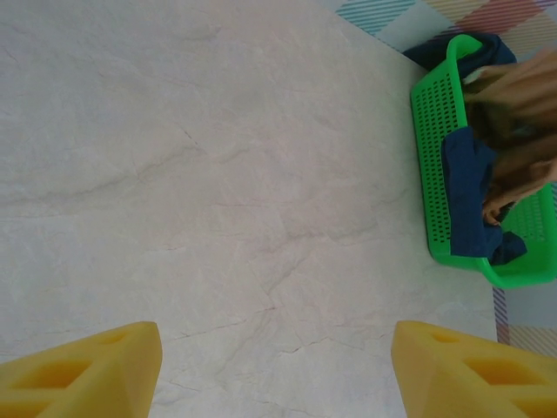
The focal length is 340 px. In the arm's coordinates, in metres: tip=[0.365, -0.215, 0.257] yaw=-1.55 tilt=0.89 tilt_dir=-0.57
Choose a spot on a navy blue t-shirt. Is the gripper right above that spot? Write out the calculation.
Navy blue t-shirt: pixel (466, 192)
Where the gripper would land: (112, 311)
Gap right in the image ≈ 0.392 m
Gap up in the image ≈ 0.141 m
Image right, in the arm's axes = (cos(yaw), sin(yaw)) = (cos(-1.55), sin(-1.55)) = (0.021, -1.000)
Image up, in the arm's axes = (-sin(yaw), cos(yaw)) = (1.000, 0.021)
Move = gap right × image right + gap up × image up = 0.392 × (0.021, -1.000) + 0.141 × (1.000, 0.021) = (0.149, -0.389) m
Target = tip + move = (0.365, -0.215) + (0.149, -0.389) = (0.514, -0.604) m
Length of the move = √(0.149² + (-0.389)²) = 0.417 m
Lined up (within 0.02 m)? 0.417 ≥ 0.02, so no
